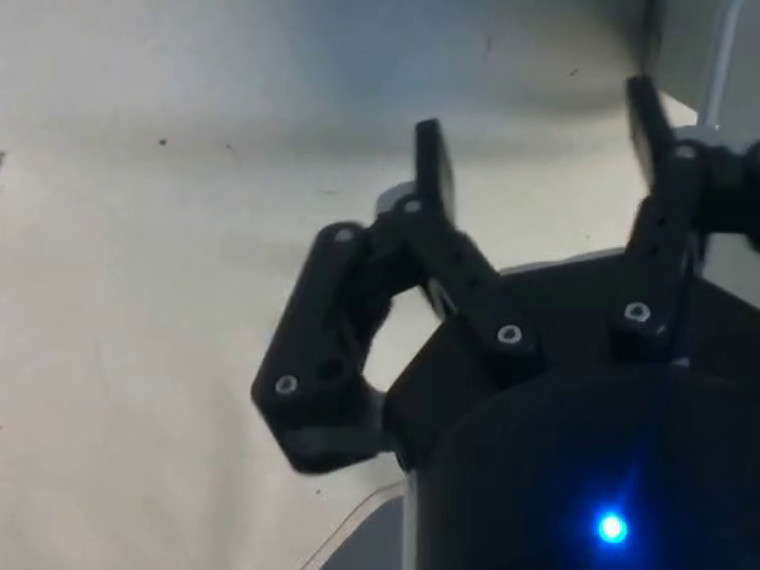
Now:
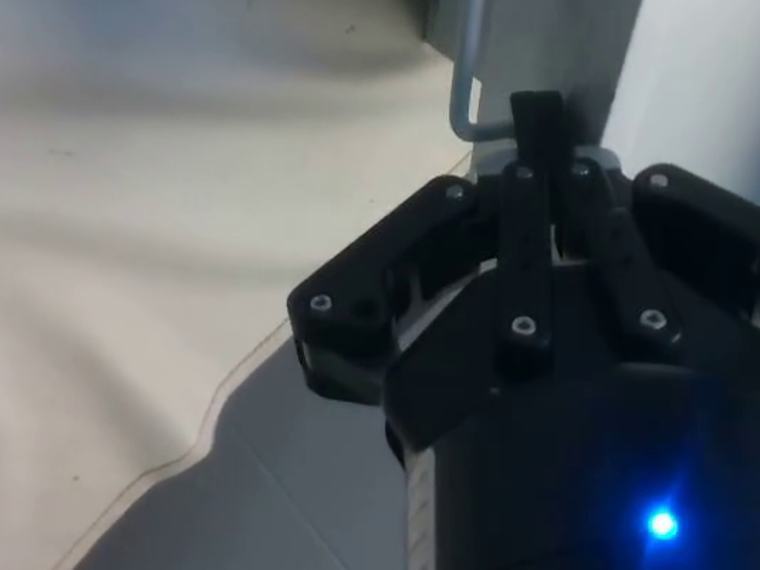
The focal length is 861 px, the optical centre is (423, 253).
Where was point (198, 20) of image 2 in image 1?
[439, 68]
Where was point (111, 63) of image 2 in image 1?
[365, 109]
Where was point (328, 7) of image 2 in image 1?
[554, 52]
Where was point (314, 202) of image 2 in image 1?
[530, 238]
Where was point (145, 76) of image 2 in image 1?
[392, 120]
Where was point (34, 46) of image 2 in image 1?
[306, 95]
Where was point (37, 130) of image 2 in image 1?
[302, 169]
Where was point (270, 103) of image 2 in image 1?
[496, 143]
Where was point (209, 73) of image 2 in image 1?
[445, 116]
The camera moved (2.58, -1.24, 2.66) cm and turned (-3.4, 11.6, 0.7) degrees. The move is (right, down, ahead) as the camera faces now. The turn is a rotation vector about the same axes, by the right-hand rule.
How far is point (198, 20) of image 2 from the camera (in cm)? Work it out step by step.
Same point in image 1: (439, 68)
Lens distortion: small
With the camera's turn undone = (439, 68) rotated by (3.4, -11.6, -0.7) degrees = (259, 11)
Disparity in x = 259 − 198 = 61 px
Pixels from centre = 259 − 423 = -164 px
Depth = (focal length × move right − pixels from centre × move ahead) / disparity = (861 × 2.58 − (-164) × 2.66) / 61 = (2221.38 − (-436.24)) / 61 = 2657.62 / 61 = 43.6 cm
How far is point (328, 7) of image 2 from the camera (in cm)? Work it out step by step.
Same point in image 1: (554, 52)
Lens distortion: small
With the camera's turn undone = (554, 52) rotated by (3.4, -11.6, -0.7) degrees = (376, -1)
Disparity in x = 376 − 328 = 48 px
Pixels from centre = 376 − 423 = -47 px
Depth = (focal length × move right − pixels from centre × move ahead) / disparity = (861 × 2.58 − (-47) × 2.66) / 48 = (2221.38 − (-125.02)) / 48 = 2346.4 / 48 = 48.9 cm
